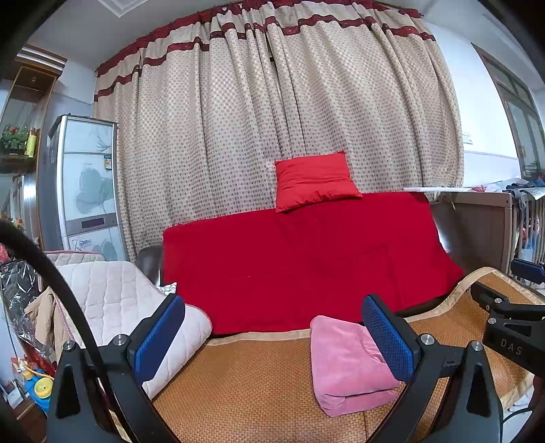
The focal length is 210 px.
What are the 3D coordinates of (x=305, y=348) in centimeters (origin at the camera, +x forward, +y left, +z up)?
(59.1, -10.9, -36.8)

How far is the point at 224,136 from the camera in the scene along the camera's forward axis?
1076 mm

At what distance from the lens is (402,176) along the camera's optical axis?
1.01 m

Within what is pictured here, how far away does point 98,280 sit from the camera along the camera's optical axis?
0.62m

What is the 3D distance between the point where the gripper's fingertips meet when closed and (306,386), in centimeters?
47.4

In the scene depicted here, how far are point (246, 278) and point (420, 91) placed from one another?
64.07 inches

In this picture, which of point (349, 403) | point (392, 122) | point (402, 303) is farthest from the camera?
point (392, 122)

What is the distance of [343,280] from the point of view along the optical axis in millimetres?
767

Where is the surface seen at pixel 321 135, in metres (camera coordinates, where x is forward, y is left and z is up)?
(1.101, -0.295, 0.581)

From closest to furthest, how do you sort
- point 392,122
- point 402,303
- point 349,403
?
point 349,403
point 402,303
point 392,122

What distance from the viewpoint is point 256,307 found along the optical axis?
30.94 inches

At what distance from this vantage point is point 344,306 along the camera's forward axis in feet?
2.37

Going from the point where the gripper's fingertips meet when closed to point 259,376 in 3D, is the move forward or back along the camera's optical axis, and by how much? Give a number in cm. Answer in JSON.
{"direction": "forward", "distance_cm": 36.3}

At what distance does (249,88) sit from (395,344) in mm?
1327

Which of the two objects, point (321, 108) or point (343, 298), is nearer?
point (343, 298)

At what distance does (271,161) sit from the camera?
3.709 feet

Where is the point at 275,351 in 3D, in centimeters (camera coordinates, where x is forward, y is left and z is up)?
(60.6, -1.2, -38.3)

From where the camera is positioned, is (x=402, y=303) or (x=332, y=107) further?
(x=332, y=107)

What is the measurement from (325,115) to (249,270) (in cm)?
97.3

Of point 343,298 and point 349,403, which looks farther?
point 343,298

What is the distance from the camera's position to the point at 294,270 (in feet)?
2.73

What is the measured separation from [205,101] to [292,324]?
1.29 metres

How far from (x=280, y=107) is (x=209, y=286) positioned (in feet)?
3.41

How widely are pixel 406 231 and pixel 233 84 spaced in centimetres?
123.5

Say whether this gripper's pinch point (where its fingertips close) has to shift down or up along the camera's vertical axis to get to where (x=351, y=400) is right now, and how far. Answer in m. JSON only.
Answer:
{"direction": "down", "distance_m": 0.330}

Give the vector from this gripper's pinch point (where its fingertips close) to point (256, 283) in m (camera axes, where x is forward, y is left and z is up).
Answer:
(0.708, 0.062, -0.169)

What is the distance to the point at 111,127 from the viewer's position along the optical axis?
39.54 inches
